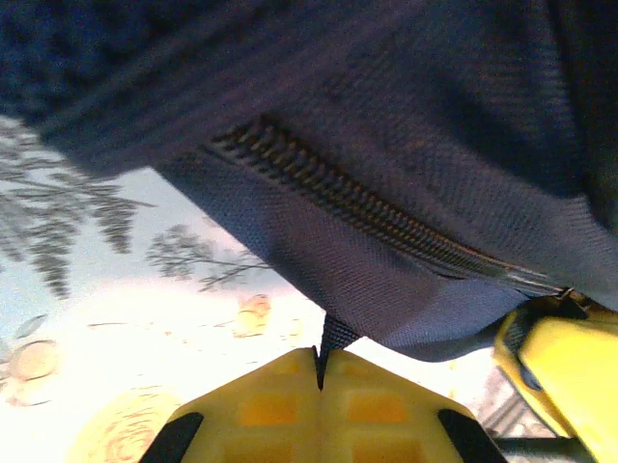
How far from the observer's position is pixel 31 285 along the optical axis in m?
0.094

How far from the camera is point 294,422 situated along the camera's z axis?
0.061m

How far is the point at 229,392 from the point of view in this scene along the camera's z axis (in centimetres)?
7.1

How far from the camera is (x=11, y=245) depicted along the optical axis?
9.0 centimetres

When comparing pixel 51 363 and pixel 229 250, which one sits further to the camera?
pixel 229 250

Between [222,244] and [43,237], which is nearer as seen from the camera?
[43,237]

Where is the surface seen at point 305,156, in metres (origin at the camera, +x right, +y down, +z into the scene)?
(-0.001, -0.016, 0.080)

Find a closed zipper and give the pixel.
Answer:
[367,206]

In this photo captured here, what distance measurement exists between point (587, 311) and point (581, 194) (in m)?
0.047

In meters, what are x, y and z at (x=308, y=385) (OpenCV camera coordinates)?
(-0.001, 0.030, 0.072)

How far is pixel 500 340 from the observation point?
12.7 centimetres

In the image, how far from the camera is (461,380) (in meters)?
0.356

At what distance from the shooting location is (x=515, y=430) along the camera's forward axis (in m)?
0.576

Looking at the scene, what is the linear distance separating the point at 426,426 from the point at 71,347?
94mm

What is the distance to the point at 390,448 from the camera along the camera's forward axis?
5.8 centimetres

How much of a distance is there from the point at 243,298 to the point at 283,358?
66mm

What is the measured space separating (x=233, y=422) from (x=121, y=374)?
0.220 ft
